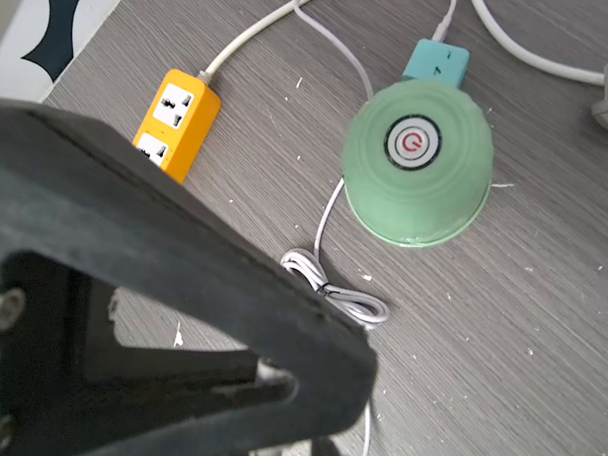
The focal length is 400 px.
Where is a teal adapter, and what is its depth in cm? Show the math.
Position in the image: (438, 61)
Endpoints: (410, 58), (465, 71)
Apparent span = √((465 - 410)² + (71 - 58)²) = 57 px
Real span ≈ 4.1 cm
Depth = focal length × real span / apparent span = 400 × 4.1 / 57 = 28.8 cm
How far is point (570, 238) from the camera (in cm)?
27.6
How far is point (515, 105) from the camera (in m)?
0.301
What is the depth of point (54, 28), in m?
0.483
